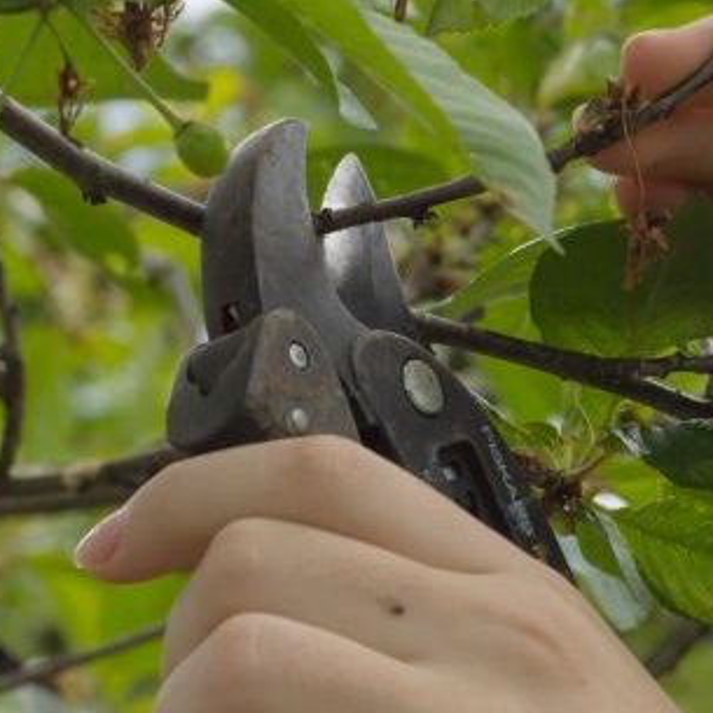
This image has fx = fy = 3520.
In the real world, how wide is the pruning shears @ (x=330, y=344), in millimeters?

Around 52 millimeters.

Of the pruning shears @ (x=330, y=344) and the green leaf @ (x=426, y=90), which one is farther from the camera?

The pruning shears.

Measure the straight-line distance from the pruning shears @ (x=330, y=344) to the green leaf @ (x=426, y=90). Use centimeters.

Around 11 centimeters.

